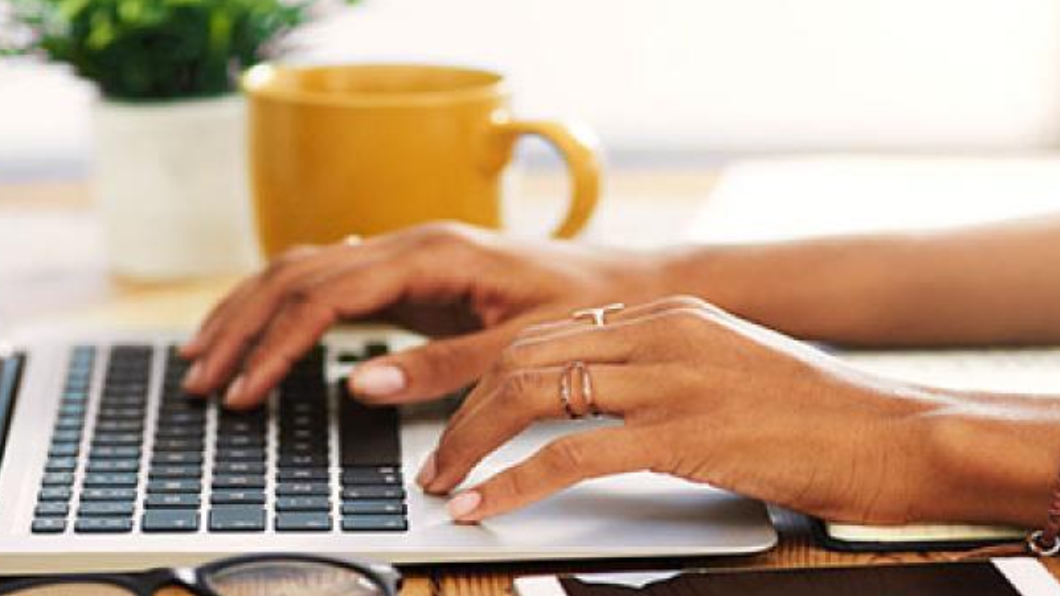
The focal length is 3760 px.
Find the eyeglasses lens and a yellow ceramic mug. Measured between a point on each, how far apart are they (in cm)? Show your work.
Eyeglasses lens: at (304, 595), depth ~ 97.2 cm
Yellow ceramic mug: at (392, 150), depth ~ 132.2 cm
Difference in the image plane ~ 13.0 cm
Depth difference = 132.2 - 97.2 = 35.0 cm
Distance = sqrt(difference in the image plane**2 + depth difference**2) = sqrt(13.0**2 + 35.0**2) = 37.3 cm
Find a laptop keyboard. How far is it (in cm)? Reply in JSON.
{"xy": [214, 455], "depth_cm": 110.5}
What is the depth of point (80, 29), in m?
1.388
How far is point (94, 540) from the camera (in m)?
1.018
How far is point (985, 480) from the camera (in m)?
1.023
